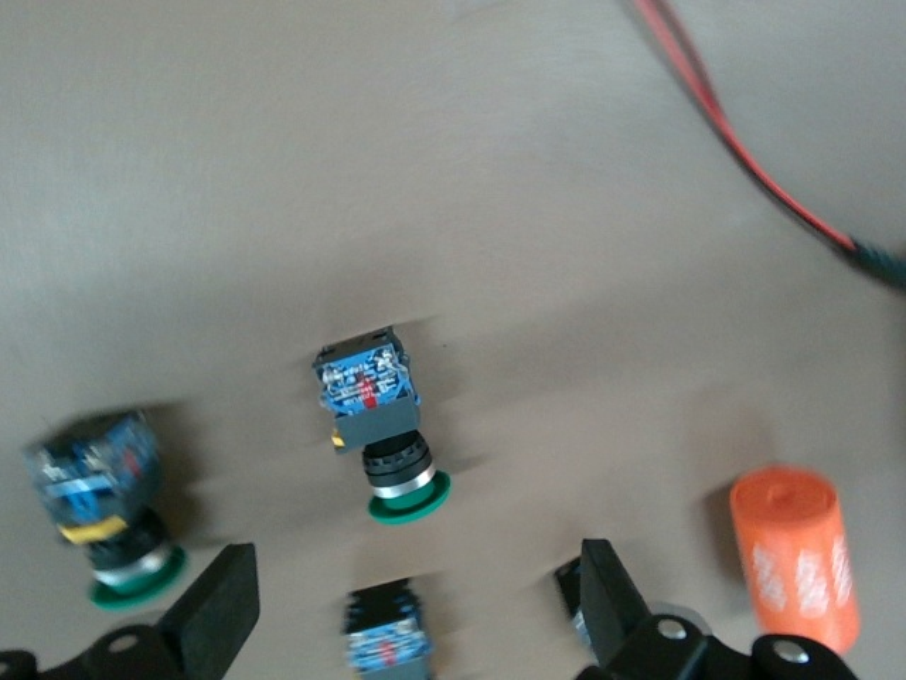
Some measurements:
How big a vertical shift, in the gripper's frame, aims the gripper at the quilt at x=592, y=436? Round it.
This photo doesn't show any quilt.
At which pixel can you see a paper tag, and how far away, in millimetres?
The camera can't see the paper tag from here.
